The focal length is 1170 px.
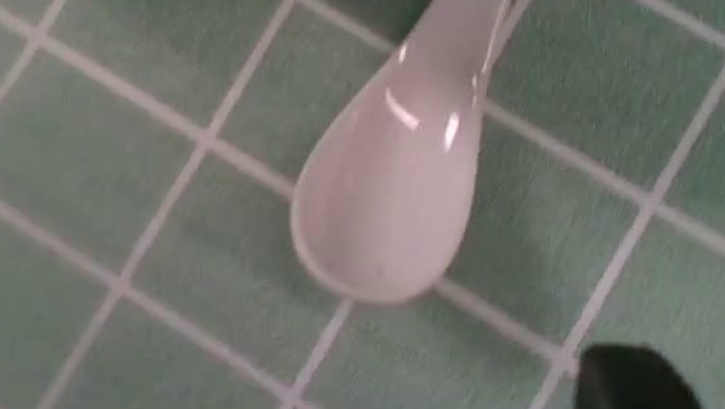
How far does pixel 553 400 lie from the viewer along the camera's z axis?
270 mm

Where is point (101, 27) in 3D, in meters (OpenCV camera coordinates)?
(-0.061, -0.041, 0.272)

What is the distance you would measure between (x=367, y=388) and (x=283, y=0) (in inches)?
3.59

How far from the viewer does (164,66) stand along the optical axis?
271 mm

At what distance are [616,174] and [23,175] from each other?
0.448 ft

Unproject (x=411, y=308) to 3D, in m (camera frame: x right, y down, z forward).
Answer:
(0.011, 0.023, 0.271)

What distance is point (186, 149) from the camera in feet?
0.89

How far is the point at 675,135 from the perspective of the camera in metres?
0.27

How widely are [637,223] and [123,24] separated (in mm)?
127

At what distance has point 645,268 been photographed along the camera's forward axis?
0.27 meters

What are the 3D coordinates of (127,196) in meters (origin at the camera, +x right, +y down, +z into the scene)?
(-0.054, -0.002, 0.271)

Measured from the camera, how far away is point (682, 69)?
0.27 m

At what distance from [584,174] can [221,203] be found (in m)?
0.08

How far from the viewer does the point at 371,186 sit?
0.26 metres

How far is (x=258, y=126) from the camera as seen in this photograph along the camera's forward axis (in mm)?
271

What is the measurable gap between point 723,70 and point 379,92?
0.08 m

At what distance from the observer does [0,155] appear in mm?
271
